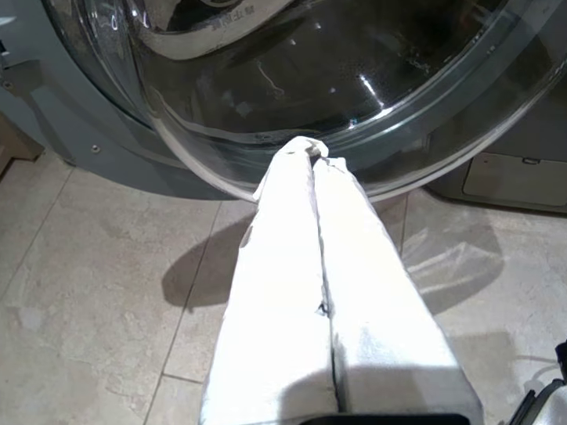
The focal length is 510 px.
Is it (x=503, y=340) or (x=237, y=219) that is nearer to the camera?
(x=503, y=340)

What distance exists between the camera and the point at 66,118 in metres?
0.417

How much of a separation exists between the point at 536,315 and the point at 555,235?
15.6cm

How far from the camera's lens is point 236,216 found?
978 mm

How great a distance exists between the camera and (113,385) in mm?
831

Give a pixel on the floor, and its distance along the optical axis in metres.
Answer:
(77, 298), 0.923 metres

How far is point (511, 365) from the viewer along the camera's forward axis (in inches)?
30.79

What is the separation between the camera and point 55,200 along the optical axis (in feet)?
3.441

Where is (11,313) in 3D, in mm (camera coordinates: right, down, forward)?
(-504, 186, 926)

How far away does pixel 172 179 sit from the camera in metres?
0.495

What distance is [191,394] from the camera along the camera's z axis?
0.809 metres

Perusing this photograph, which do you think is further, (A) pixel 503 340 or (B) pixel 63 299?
(B) pixel 63 299

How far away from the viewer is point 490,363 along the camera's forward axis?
0.787m

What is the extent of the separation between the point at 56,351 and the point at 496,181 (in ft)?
2.623

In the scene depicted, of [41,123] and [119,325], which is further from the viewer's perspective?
[119,325]

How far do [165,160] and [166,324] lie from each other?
0.478 meters

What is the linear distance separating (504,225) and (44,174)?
0.933 meters

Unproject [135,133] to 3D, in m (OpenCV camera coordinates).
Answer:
(-0.131, -0.070, 0.445)
